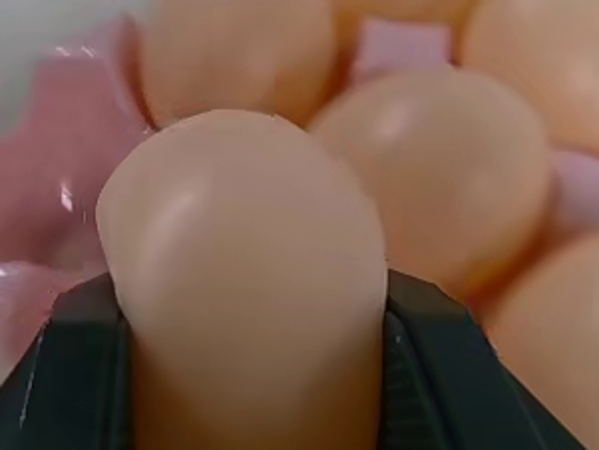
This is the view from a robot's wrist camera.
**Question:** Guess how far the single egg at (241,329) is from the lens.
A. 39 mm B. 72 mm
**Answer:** B. 72 mm

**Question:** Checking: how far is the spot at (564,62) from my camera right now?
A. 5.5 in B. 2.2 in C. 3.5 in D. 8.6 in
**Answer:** A. 5.5 in

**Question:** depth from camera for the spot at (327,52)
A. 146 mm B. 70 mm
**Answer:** A. 146 mm

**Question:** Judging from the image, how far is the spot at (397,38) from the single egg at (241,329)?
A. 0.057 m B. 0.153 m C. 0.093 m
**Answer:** C. 0.093 m

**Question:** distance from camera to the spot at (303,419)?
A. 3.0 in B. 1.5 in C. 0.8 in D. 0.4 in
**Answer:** A. 3.0 in

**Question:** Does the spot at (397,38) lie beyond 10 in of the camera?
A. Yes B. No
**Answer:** B. No

